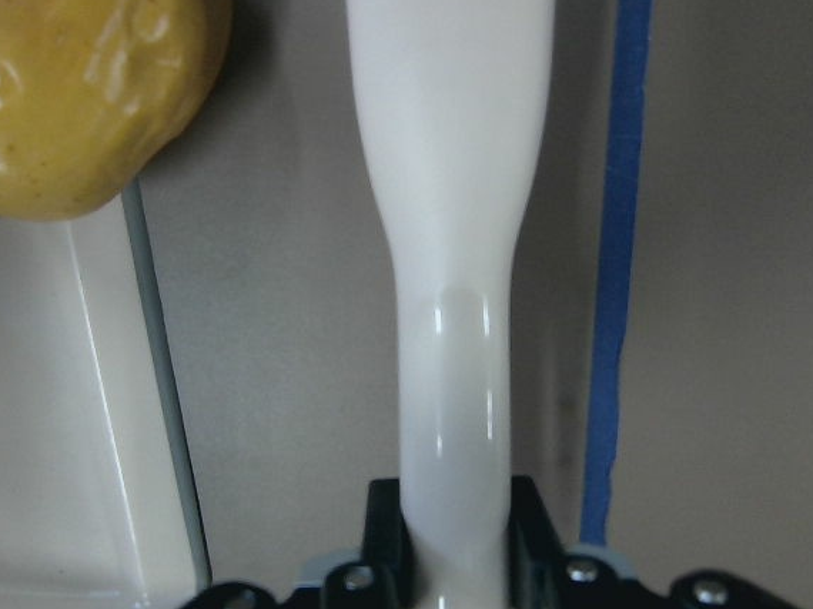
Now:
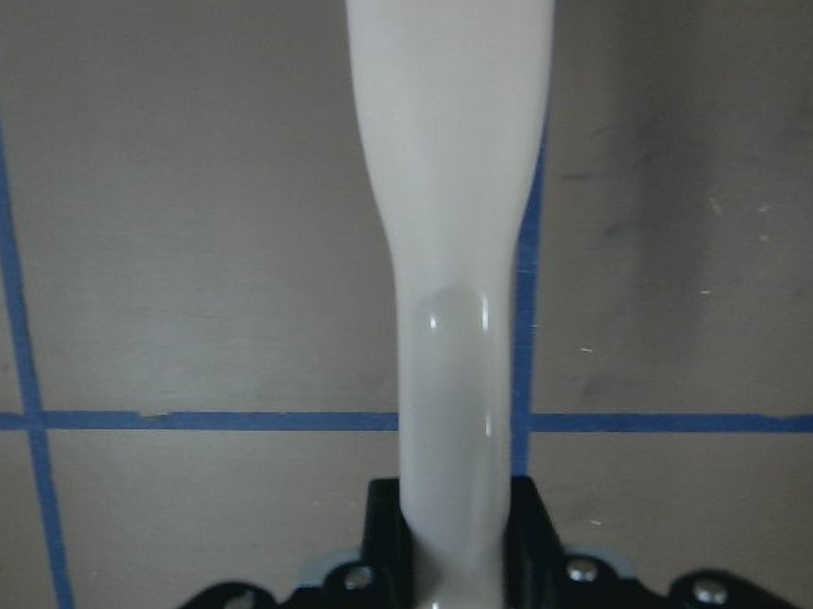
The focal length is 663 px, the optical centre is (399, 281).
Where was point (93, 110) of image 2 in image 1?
[789, 210]
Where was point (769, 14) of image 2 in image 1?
out of view
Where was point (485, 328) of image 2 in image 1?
moved
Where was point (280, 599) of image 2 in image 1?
on the gripper
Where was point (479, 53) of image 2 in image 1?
moved
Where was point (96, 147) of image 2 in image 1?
[780, 264]
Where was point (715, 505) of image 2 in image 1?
out of view
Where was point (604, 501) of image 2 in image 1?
out of view
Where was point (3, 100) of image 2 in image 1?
[652, 192]
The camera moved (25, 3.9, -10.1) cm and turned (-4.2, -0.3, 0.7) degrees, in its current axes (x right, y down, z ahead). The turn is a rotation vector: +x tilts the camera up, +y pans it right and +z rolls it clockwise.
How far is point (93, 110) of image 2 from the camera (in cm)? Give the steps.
Same point in image 1: (789, 210)
Lens distortion: small
Corrected for the turn = (789, 210) rotated by (4.2, 0.3, -0.7) degrees = (797, 155)
Disparity in x = 797 − 93 = 704 px
Pixels from centre = 797 − 399 = 398 px
Depth = (focal length × move right − pixels from centre × move ahead) / disparity = (663 × 25 − 398 × (-10.1)) / 704 = (16575 − (-4019.8)) / 704 = 20594.8 / 704 = 29.3 cm
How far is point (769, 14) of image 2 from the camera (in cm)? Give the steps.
Same point in image 1: out of view, so can't triangulate
Depth by eye ≈ 26.9 cm
